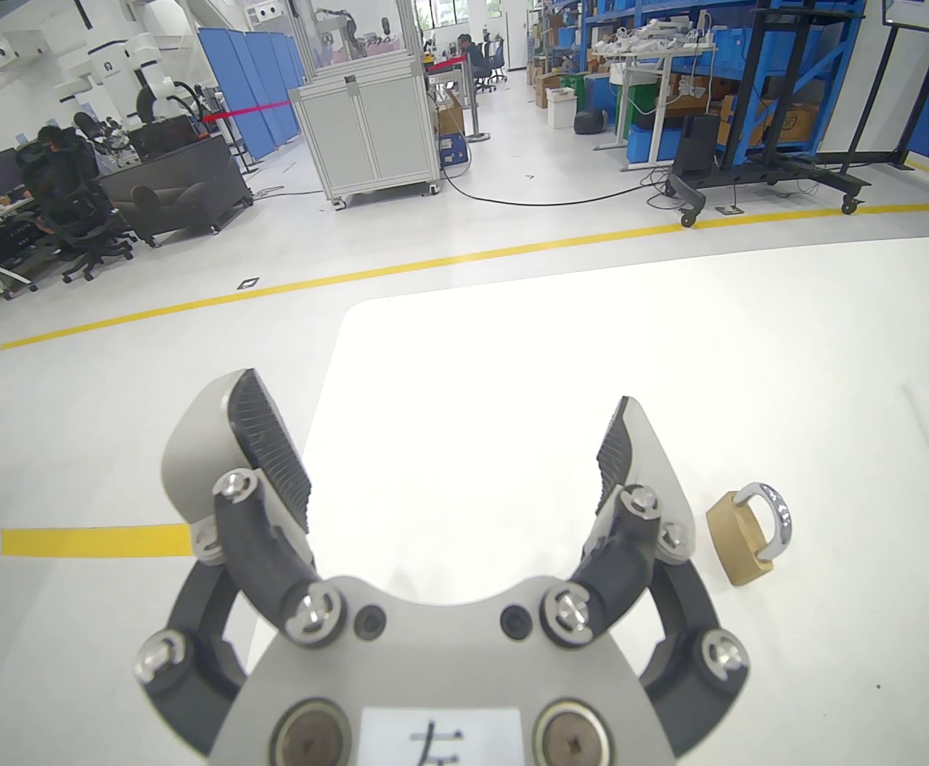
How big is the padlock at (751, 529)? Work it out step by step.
True span ≈ 4.5 cm
Endpoints: (732, 492), (772, 570)
Span in pixels = sqrt((772 - 732)^2 + (570 - 492)^2) = 88 px
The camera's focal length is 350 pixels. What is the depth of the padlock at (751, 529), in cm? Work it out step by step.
Depth = focal length * true span / span in pixels = 350 * 4.5 / 88 = 17.9 cm
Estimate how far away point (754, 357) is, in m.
0.308
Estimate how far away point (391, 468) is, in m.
0.296
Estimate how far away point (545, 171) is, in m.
2.875
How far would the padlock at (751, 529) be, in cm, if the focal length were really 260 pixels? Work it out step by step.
Depth = focal length * true span / span in pixels = 260 * 4.5 / 88 = 13.3 cm
